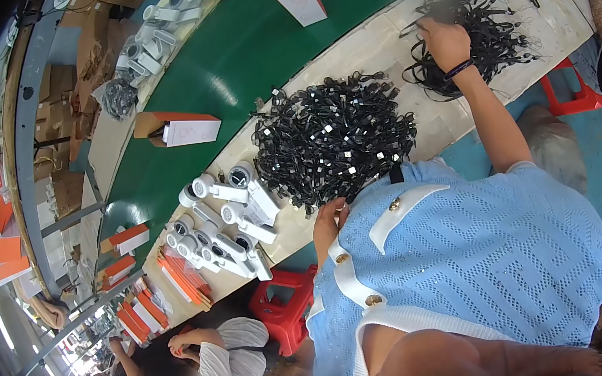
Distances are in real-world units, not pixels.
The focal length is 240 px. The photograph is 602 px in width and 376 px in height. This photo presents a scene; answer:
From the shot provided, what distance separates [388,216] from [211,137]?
551 millimetres

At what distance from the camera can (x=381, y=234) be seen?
0.241m

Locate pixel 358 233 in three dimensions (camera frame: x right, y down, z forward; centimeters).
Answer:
(6.8, 5.4, 28.1)

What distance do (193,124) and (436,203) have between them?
1.848 feet

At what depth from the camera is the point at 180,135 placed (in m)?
0.530

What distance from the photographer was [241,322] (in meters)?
0.988

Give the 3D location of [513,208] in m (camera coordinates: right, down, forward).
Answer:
(0.170, 0.015, 0.139)

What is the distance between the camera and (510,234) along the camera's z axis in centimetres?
12.7

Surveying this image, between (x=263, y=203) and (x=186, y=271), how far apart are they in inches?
16.90

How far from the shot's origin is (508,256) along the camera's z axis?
0.392ft

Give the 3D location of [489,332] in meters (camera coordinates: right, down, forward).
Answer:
(0.127, 0.101, 0.106)

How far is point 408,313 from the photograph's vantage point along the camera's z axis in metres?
0.168

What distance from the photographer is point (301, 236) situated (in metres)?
0.630

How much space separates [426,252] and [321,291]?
0.542ft

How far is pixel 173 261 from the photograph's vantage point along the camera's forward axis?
76.8 centimetres

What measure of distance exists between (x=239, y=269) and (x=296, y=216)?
26.0 cm

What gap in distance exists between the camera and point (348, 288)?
24.0 centimetres
